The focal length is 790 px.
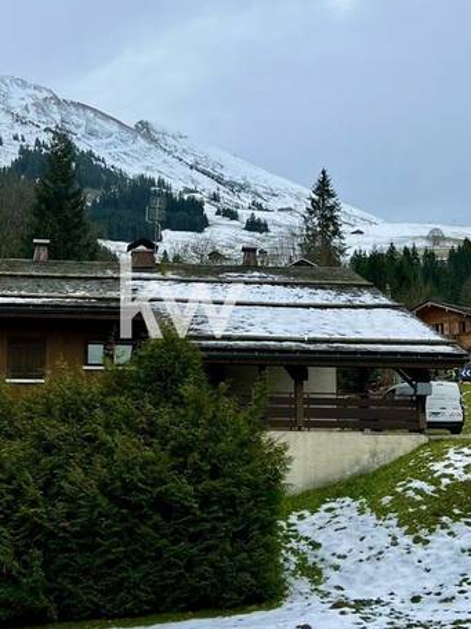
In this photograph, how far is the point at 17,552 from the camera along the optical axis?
12.4 m

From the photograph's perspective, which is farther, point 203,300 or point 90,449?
point 203,300

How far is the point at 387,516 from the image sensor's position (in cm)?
1644

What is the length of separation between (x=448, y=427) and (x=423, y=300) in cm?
3932

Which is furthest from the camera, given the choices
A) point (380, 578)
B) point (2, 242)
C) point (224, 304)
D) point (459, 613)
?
point (2, 242)

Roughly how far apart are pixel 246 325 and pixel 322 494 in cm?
489

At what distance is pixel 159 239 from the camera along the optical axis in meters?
52.6

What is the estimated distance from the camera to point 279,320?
21907 millimetres

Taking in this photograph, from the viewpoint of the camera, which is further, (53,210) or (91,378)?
(53,210)

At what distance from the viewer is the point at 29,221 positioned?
46.9 meters

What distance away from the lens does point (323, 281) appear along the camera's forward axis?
27.2 m

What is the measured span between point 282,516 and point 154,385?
5535 mm

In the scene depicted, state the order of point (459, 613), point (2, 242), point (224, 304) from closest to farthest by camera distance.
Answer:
point (459, 613)
point (224, 304)
point (2, 242)

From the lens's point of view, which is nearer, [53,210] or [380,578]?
[380,578]

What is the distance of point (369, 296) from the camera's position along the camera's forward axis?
2558 centimetres

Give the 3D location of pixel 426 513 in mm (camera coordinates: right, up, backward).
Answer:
(3773, -3950, -16017)

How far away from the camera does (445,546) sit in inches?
581

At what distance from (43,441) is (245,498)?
11.5ft

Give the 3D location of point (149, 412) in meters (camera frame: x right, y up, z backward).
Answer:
(-1.48, -1.69, -13.53)

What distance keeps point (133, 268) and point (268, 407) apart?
951cm

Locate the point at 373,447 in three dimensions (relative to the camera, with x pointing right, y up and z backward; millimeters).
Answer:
(3416, -3292, -19903)

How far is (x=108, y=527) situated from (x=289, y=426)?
8101 mm

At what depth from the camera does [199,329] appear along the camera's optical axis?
808 inches
